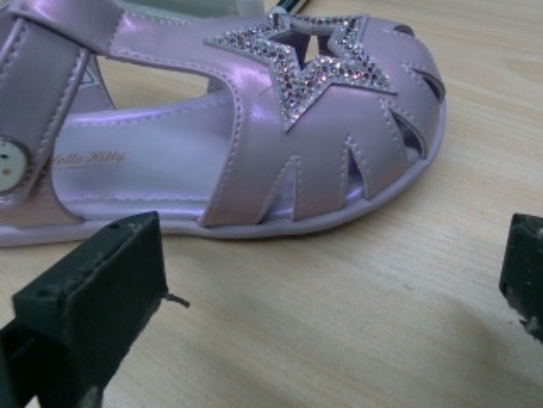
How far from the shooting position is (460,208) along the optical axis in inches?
4.79

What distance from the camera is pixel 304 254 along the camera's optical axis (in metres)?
0.120

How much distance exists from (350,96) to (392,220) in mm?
47

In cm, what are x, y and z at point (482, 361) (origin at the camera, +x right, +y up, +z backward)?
(5.7, -4.3, -9.6)

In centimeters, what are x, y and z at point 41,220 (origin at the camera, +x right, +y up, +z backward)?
(-6.7, -0.5, -11.3)

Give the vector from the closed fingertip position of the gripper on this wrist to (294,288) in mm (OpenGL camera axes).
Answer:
(-10, -20, -3)

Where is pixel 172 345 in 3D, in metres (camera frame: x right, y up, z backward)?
(-0.029, -0.041, -0.110)

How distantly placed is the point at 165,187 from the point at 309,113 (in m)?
0.056

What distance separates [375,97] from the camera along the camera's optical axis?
0.327 ft

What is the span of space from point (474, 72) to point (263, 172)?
0.119 meters

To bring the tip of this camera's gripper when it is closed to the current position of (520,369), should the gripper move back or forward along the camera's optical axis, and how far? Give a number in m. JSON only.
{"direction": "back", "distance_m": 0.018}

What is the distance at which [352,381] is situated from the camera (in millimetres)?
98

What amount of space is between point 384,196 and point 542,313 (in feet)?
0.169

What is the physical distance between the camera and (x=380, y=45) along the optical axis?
0.108m

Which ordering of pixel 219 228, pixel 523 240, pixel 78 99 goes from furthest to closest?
pixel 78 99
pixel 219 228
pixel 523 240

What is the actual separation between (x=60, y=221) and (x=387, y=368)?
105 mm

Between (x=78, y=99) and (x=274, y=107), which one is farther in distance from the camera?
(x=78, y=99)

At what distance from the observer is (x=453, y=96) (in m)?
0.150

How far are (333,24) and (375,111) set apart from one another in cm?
3.2

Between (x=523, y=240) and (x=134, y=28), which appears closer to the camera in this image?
(x=523, y=240)

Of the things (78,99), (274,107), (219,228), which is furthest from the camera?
(78,99)

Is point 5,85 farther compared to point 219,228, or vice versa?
point 219,228

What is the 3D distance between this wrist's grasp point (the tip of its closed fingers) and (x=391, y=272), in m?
0.025

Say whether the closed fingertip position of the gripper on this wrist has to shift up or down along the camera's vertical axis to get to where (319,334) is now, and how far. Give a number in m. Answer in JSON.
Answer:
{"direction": "down", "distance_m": 0.031}

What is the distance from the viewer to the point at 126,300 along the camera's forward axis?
7.3 cm

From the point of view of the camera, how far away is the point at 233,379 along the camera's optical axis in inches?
4.03

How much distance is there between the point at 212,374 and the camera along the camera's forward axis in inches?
4.08
